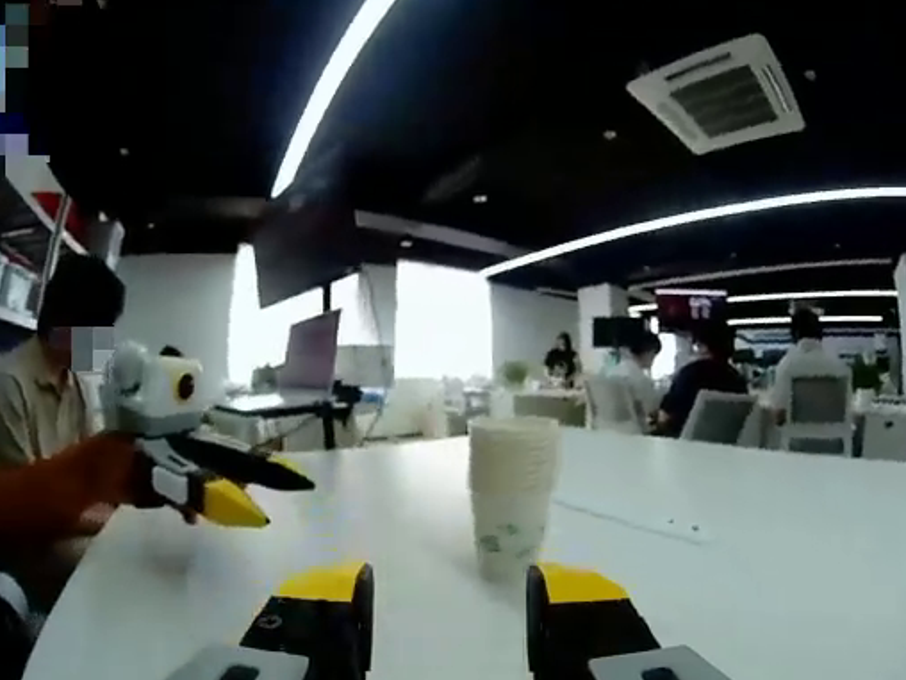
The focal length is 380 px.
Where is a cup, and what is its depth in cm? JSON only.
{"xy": [516, 452], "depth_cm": 26.9}
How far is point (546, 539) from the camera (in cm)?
37.4
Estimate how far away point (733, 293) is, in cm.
489.0
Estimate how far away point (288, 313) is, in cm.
458.3
